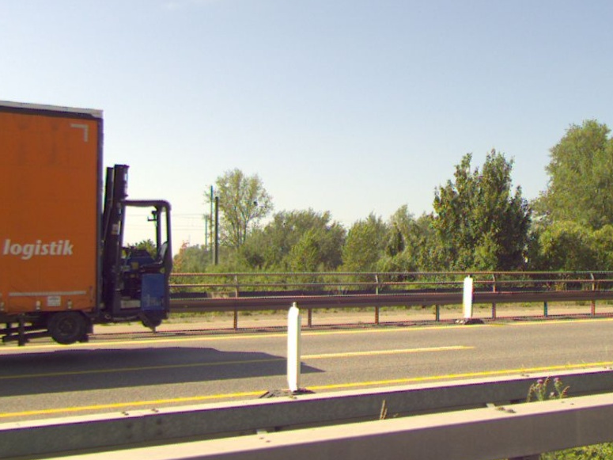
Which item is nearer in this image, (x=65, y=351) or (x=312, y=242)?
(x=65, y=351)

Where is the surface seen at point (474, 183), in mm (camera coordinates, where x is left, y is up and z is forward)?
(-6953, 1846, 32072)

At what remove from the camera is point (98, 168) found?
42.7 ft

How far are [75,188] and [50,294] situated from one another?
1.70 meters

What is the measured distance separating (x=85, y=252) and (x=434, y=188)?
871 inches

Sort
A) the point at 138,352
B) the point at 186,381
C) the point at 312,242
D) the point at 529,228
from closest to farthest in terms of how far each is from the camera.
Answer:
the point at 186,381 → the point at 138,352 → the point at 529,228 → the point at 312,242

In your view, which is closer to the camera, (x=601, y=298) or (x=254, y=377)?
(x=254, y=377)

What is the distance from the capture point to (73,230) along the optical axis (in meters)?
12.9

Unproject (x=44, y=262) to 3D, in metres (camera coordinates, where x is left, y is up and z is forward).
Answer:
(4.18, -0.51, 12.64)

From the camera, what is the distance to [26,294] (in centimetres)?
1251

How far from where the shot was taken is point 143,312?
1356cm

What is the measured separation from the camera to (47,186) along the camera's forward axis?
498 inches

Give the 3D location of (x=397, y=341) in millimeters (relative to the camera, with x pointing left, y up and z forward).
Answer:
(-1848, -2177, 15699)

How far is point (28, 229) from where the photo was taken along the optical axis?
41.1ft

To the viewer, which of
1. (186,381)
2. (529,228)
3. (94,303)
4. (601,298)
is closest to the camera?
(186,381)

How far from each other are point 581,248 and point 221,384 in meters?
26.1

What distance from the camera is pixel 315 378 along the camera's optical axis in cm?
1133

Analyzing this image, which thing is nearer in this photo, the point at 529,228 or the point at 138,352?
the point at 138,352

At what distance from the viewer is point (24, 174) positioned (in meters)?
12.5

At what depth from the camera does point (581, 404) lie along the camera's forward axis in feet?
21.6

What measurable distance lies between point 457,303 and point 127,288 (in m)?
13.8

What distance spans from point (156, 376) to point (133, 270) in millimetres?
2418

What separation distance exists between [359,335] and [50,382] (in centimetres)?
726
